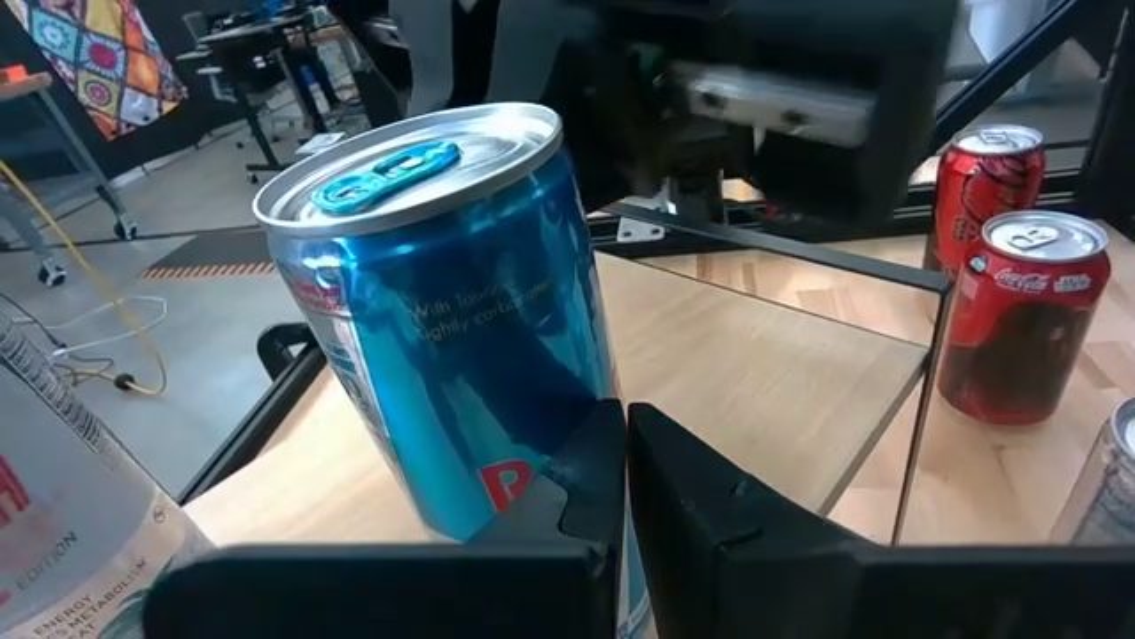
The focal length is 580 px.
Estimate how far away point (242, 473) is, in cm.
24.4
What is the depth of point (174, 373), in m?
2.244
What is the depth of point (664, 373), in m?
0.244
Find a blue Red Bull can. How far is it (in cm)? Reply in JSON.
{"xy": [422, 222], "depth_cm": 8.1}
